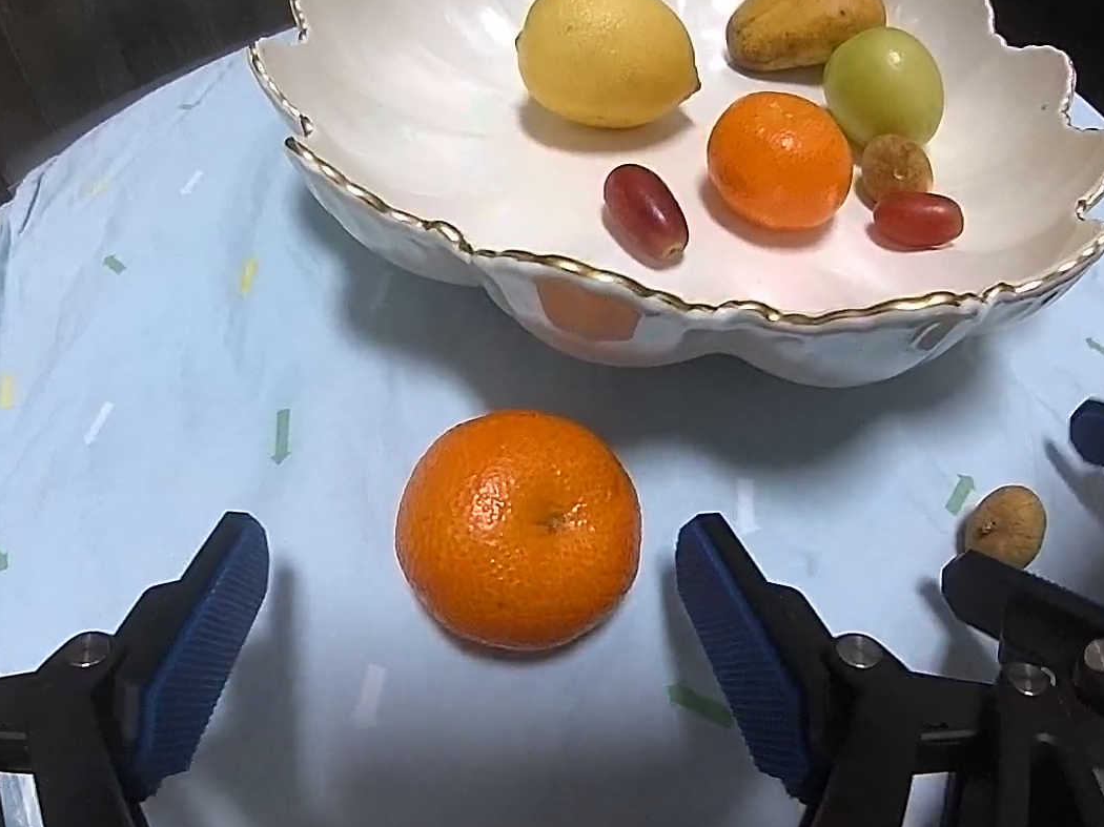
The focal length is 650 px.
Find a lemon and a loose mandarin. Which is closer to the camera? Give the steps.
Lemon: at (605, 53), depth ≈ 18.7 cm
Loose mandarin: at (516, 529), depth ≈ 10.8 cm
Depths: 10.8 < 18.7
Answer: loose mandarin
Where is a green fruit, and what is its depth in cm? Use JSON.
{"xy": [883, 85], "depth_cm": 17.6}
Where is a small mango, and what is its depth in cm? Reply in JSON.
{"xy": [804, 20], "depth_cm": 21.4}
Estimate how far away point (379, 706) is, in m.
0.120
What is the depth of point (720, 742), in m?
0.108
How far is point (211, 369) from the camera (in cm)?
17.9
